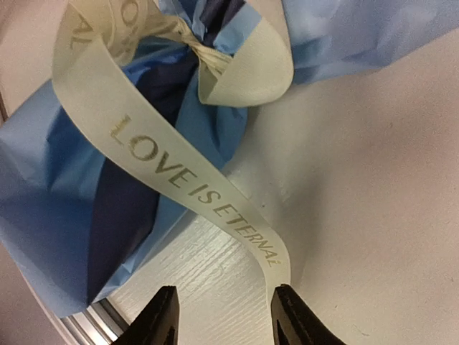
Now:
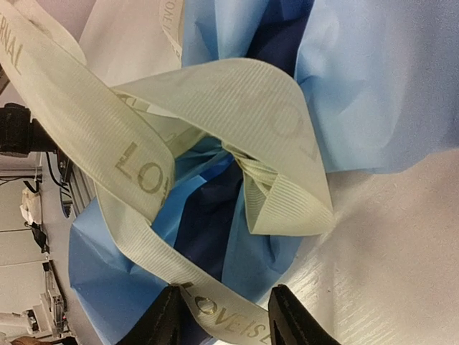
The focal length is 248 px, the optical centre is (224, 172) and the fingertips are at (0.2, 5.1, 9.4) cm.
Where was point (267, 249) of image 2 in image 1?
[212, 134]
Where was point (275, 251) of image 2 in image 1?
[221, 134]
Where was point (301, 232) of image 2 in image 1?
[255, 99]
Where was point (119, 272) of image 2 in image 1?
[38, 190]
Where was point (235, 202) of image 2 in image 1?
[186, 88]
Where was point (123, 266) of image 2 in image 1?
[44, 181]
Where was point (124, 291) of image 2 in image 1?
[44, 207]
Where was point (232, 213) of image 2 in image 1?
[181, 99]
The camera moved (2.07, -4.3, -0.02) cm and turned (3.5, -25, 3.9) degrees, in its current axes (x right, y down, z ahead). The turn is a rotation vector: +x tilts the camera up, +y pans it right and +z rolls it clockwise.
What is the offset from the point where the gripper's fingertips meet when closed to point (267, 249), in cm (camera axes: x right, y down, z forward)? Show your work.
Same point in image 1: (212, 134)
Lens distortion: small
Without the rotation = (212, 134) rotated by (-3.5, 25, -3.9) degrees = (323, 144)
Shift in y = 144 − 249 = -105 px
Pixels from centre = 144 − 172 = -28 px
Depth = (focal length × move down − pixels from centre × move ahead) ÷ shift = (248 × (-4.3) − (-28) × (-0.02)) ÷ (-105) = (-1066.4 − 0.56) ÷ (-105) = -1066.96 ÷ (-105) = 10.2 cm
Right of the camera = (x − centre x) × depth ÷ focal length = (267 − 224) × 10.2 ÷ 248 = 1.8 cm
Down from the camera = (y − centre y) × depth ÷ focal length = (249 − 172) × 10.2 ÷ 248 = 3.2 cm
From the fingertips = (right, down, depth) − fingertips = (1.8, 3.2, 10.2) − (0.2, 5.1, 9.4) = (1.6, -1.9, 0.8) cm
Is that point where the fingertips would close? no
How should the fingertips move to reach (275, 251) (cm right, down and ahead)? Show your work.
Same point in image 1: (221, 134)
Lens distortion: small
Without the rotation = (221, 134) rotated by (-3.5, 25, -3.9) degrees = (333, 143)
Shift in y = 143 − 251 = -108 px
Pixels from centre = 143 − 172 = -29 px
Depth = (focal length × move down − pixels from centre × move ahead) ÷ shift = (248 × (-4.3) − (-29) × (-0.02)) ÷ (-108) = (-1066.4 − 0.58) ÷ (-108) = -1066.98 ÷ (-108) = 9.9 cm
Right of the camera ≈ 2.2 cm
Down from the camera ≈ 3.3 cm
From the fingertips = (right, down, depth) − fingertips = (2.2, 3.3, 9.9) − (0.2, 5.1, 9.4) = (2.0, -1.8, 0.5) cm
Is that point where the fingertips would close? maybe
